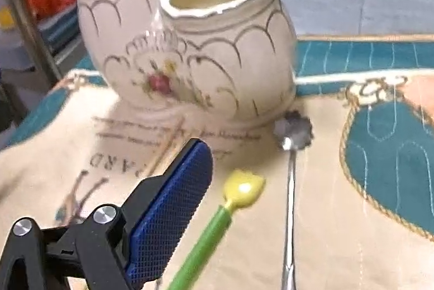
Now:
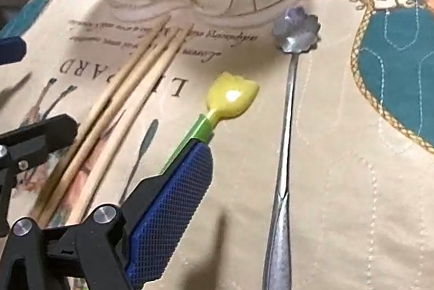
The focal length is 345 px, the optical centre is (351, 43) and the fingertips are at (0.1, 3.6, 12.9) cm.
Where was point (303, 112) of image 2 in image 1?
[303, 200]
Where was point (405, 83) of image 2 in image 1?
[384, 170]
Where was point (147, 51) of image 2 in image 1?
[168, 149]
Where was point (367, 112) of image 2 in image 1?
[354, 197]
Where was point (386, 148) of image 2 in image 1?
[370, 225]
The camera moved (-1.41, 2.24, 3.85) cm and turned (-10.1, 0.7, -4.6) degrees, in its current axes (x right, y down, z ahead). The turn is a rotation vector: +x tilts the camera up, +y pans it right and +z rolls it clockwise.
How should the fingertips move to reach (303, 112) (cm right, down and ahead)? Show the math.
Match in image 1: (303, 200)
Lens distortion: too large to triangulate
Depth by eye ≈ 15.9 cm
Right of the camera = (x - centre x) × depth / focal length = (303 - 351) × 15.9 / 345 = -2.2 cm
Down from the camera = (y - centre y) × depth / focal length = (112 - 43) × 15.9 / 345 = 3.2 cm
From the fingertips = (right, down, depth) - fingertips = (-2.2, 3.2, 15.9) - (0.1, 3.6, 12.9) = (-2.3, -0.4, 3.0) cm
Would the fingertips close on that exact spot? no
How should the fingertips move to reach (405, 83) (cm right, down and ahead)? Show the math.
Match in image 1: (384, 170)
Lens distortion: small
With the camera's turn undone = (384, 170) rotated by (10.1, -0.7, 4.6) degrees = (371, 106)
Parallax in x = 371 - 405 = -34 px
Pixels from centre = 371 - 351 = 20 px
Depth = (focal length × move right - pixels from centre × move ahead) / parallax = (345 × (-1.41) - 20 × 3.85) / (-34) = (-486.45 - 77) / (-34) = -563.45 / (-34) = 16.6 cm
Right of the camera = (x - centre x) × depth / focal length = (405 - 351) × 16.6 / 345 = 2.6 cm
Down from the camera = (y - centre y) × depth / focal length = (83 - 43) × 16.6 / 345 = 1.9 cm
From the fingertips = (right, down, depth) - fingertips = (2.6, 1.9, 16.6) - (0.1, 3.6, 12.9) = (2.5, -1.7, 3.7) cm
Would the fingertips close on that exact spot? no
